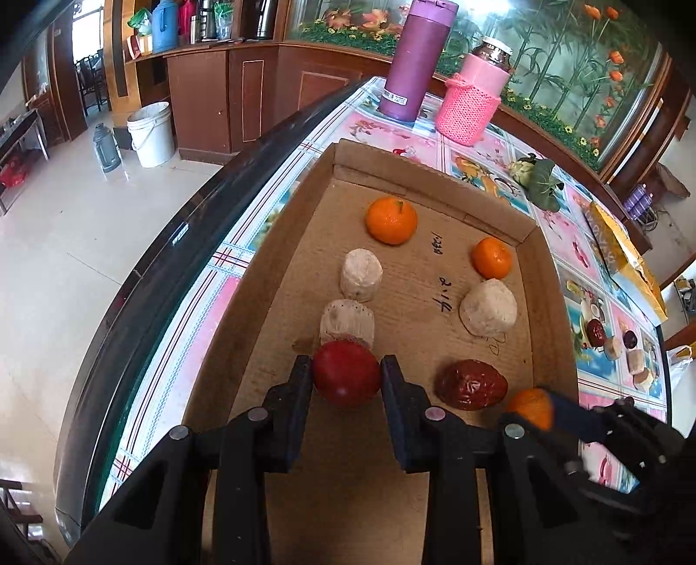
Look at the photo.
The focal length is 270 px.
Estimate how far from the lens the surface at column 229, row 132 is. Answer in centimeters. Digits only. Answer: 112.8
How do the surface at column 499, row 321 and the surface at column 365, row 233 compare, which is closer to the camera? Answer: surface at column 499, row 321
How far does the surface at column 165, row 266 lie from the point of view of this shot? Answer in centimeters. Digits only. Answer: 14.8
How far back from the lens is the surface at column 319, row 383? Answer in centimeters. Digits only. Answer: 11.0
please estimate depth for the surface at column 514, row 271
Answer in centimeters. Digits only. Answer: 20.9
Length of the straight line joining the surface at column 319, row 383 and the surface at column 165, row 266? Answer in centimeters. Digits only. Answer: 12.9
Give me the range from the camera to the surface at column 511, row 93. Answer in centimeters. Digits only. Answer: 79.6
The surface at column 229, row 132 to the surface at column 499, row 321, how far? Answer in centimeters. Digits only. Answer: 148.7
